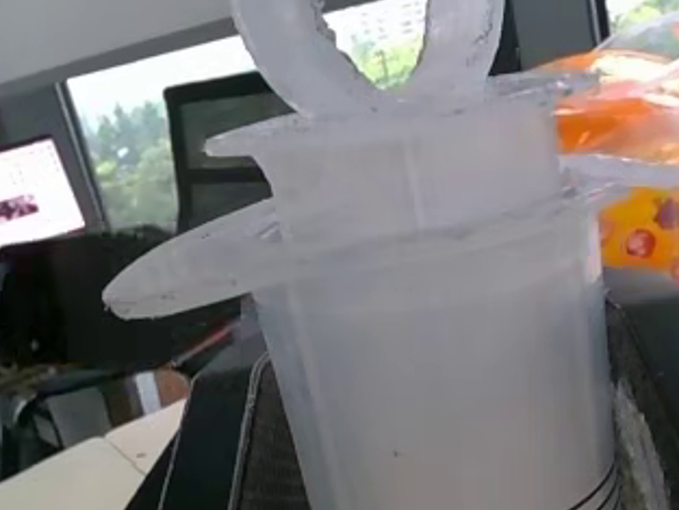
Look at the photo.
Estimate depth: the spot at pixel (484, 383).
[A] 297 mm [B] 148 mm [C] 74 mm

[C]

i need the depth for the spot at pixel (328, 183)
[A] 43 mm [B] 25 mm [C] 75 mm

[C]

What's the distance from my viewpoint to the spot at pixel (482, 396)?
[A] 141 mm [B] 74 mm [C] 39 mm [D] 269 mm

[B]

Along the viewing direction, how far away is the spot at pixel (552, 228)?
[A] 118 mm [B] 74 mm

[B]

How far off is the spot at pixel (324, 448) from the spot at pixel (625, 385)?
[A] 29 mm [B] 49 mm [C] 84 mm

[A]

